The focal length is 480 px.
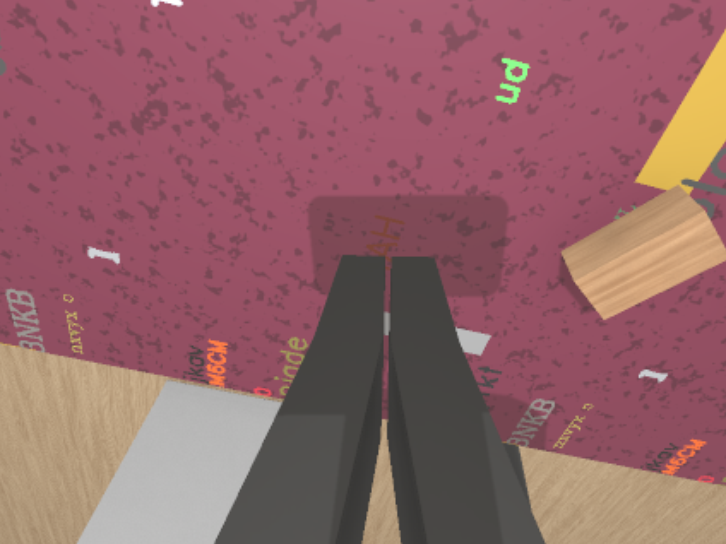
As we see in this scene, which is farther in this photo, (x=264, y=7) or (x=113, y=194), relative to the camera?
(x=113, y=194)

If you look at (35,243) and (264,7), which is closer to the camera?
(264,7)

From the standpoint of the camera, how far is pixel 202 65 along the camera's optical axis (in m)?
0.184

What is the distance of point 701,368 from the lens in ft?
0.826

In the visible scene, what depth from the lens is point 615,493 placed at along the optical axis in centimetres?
195.8

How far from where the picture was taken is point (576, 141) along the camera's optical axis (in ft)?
0.611

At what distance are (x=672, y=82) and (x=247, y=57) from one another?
0.158m

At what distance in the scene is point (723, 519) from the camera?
78.98 inches

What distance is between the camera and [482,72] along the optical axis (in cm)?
17.5

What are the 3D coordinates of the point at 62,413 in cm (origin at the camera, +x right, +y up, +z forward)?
(-115.0, -54.0, 193.5)

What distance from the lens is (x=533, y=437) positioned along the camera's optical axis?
297 millimetres

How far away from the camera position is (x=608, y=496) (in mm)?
1976

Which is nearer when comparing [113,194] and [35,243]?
[113,194]

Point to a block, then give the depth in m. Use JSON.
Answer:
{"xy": [644, 252], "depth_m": 0.187}

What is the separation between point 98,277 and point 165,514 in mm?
1411

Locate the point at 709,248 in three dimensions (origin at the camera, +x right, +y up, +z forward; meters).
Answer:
(0.138, 0.009, 0.183)

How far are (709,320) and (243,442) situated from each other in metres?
1.602

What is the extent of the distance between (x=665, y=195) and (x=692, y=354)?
0.343ft
